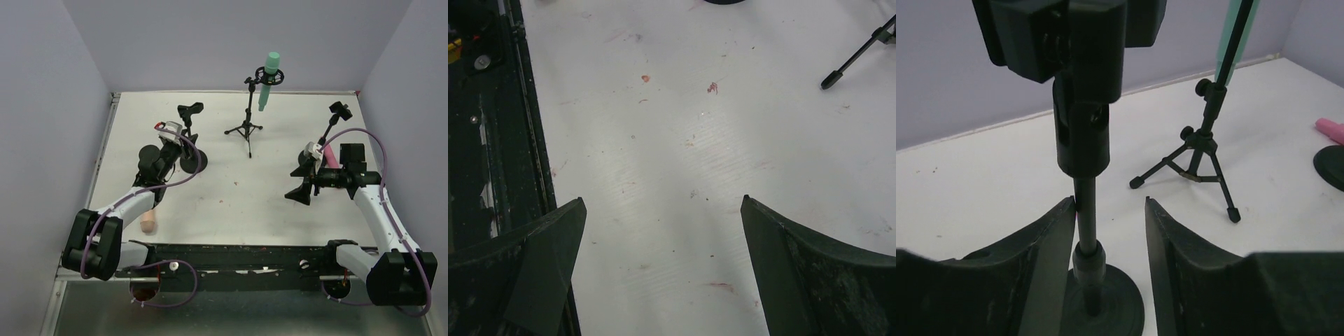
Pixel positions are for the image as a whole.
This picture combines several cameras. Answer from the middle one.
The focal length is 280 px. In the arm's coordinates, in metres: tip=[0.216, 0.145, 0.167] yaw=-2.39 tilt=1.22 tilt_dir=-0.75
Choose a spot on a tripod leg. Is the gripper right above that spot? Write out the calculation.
Tripod leg: at (848, 64)
Spot straight below the gripper: (694, 236)
Offset right in the image ≈ 0.176 m
Offset up in the image ≈ 0.172 m
Image right, in the arm's axes = (cos(yaw), sin(yaw)) = (cos(-2.39), sin(-2.39)) = (-0.731, -0.683)
Image up, in the arm's axes = (-sin(yaw), cos(yaw)) = (0.683, -0.731)
Move = offset right * image right + offset up * image up = 0.176 * (-0.731, -0.683) + 0.172 * (0.683, -0.731) = (-0.011, -0.246) m
New position = tip + move = (0.216, 0.145) + (-0.011, -0.246) = (0.205, -0.101) m
Distance to move = sqrt((-0.011)^2 + (-0.246)^2) = 0.246 m
Lined up (within 0.02 m)? 0.246 >= 0.02, so no
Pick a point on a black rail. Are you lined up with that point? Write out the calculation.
Black rail: at (490, 140)
Spot straight below the gripper: (694, 236)
Offset right in the image ≈ -0.288 m
Offset up in the image ≈ 0.141 m
Image right, in the arm's axes = (cos(yaw), sin(yaw)) = (cos(-2.39), sin(-2.39)) = (-0.731, -0.683)
Image up, in the arm's axes = (-sin(yaw), cos(yaw)) = (0.683, -0.731)
Move = offset right * image right + offset up * image up = -0.288 * (-0.731, -0.683) + 0.141 * (0.683, -0.731) = (0.307, 0.094) m
New position = tip + move = (0.216, 0.145) + (0.307, 0.094) = (0.523, 0.239) m
Distance to move = sqrt(0.307^2 + 0.094^2) = 0.321 m
Lined up (within 0.02 m)? 0.321 >= 0.02, so no
